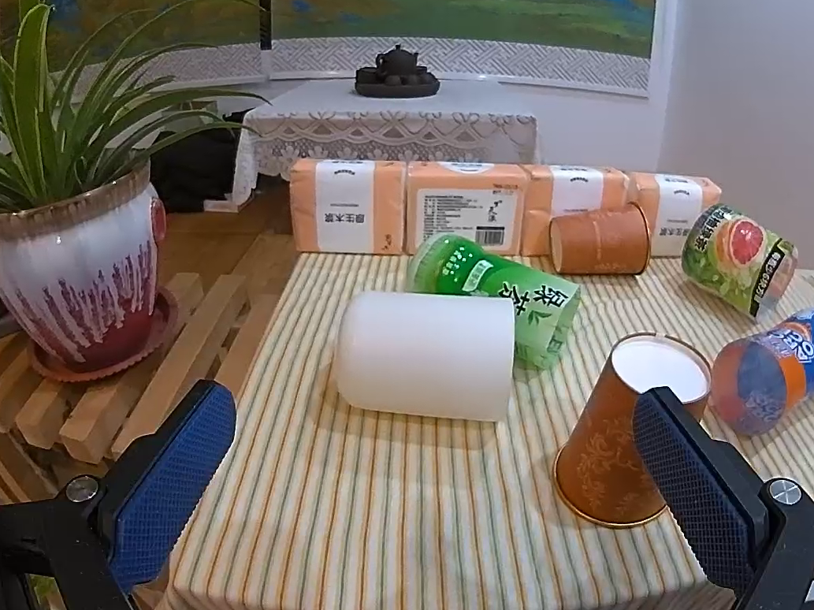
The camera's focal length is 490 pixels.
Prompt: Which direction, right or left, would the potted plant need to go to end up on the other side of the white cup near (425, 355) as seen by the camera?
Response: right

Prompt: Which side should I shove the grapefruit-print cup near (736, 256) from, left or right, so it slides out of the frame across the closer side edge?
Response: left

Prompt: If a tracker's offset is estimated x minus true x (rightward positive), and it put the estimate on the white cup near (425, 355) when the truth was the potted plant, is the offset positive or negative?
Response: positive

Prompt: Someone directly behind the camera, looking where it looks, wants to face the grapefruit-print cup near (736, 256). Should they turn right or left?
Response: right

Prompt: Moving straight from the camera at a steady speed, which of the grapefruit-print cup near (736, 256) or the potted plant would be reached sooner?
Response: the potted plant

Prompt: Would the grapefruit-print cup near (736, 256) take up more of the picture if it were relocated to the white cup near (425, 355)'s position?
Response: yes

